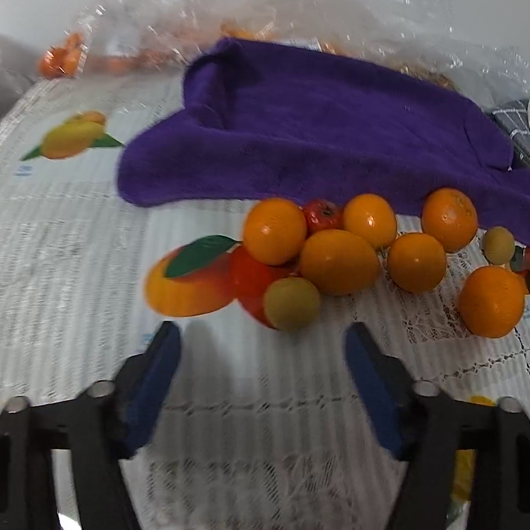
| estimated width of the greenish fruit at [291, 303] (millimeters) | 25 |
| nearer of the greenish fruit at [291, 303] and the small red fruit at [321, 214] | greenish fruit |
